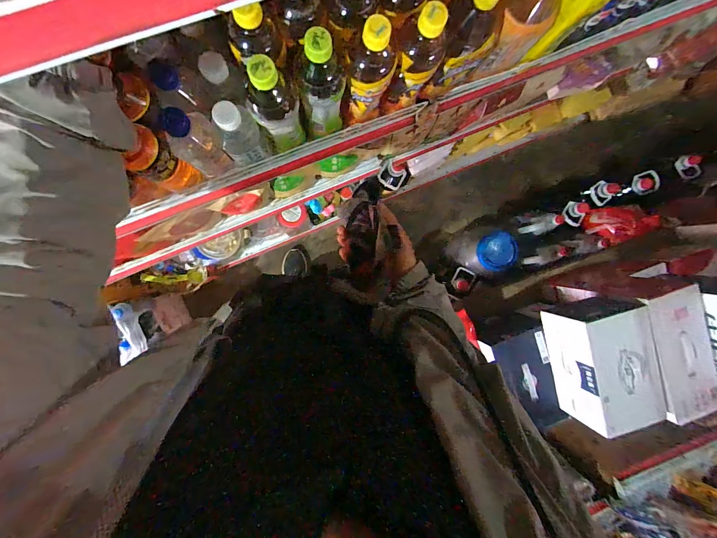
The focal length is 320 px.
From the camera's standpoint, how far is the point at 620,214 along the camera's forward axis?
1.337m

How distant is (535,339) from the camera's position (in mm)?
873

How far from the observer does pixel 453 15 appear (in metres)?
0.416

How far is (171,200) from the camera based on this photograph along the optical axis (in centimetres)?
52.9

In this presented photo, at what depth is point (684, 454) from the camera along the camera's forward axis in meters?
1.070

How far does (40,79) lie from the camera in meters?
0.270

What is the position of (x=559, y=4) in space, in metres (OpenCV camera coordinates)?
(0.286, -0.377, 0.451)

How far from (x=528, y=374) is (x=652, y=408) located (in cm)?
25.3

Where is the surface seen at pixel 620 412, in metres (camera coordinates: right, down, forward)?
(0.595, 0.326, 0.718)

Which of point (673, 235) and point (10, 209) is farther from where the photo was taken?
point (673, 235)

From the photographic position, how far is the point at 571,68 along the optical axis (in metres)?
0.792

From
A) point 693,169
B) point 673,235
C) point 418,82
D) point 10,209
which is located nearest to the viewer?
point 10,209

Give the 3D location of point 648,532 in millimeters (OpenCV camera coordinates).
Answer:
(917, 833, 999)

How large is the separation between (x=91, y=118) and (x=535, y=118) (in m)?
1.391

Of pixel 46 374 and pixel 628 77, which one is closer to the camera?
pixel 46 374

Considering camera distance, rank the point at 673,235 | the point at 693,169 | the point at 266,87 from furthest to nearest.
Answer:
the point at 693,169
the point at 673,235
the point at 266,87

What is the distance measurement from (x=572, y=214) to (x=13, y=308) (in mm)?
1605

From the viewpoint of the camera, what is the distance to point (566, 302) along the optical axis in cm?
82.0

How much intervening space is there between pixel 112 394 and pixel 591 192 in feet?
5.666

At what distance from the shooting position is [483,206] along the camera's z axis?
1453 mm

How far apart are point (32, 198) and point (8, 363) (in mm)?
146

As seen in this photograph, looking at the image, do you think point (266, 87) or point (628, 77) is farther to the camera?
point (628, 77)

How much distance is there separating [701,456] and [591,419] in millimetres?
690
